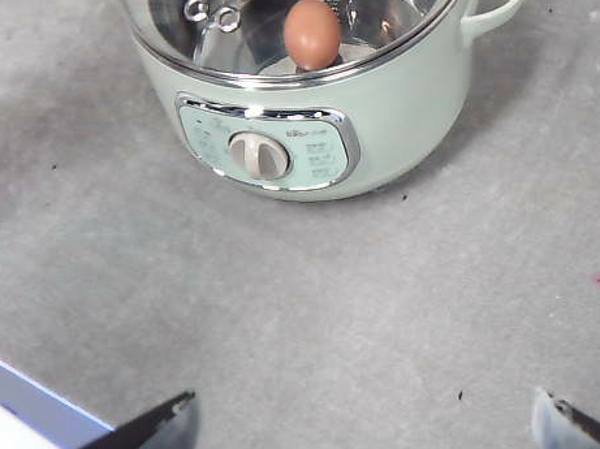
Operator: Is 70 cm more than the distance from the fingertips to the reddish-brown egg?
Robot: yes
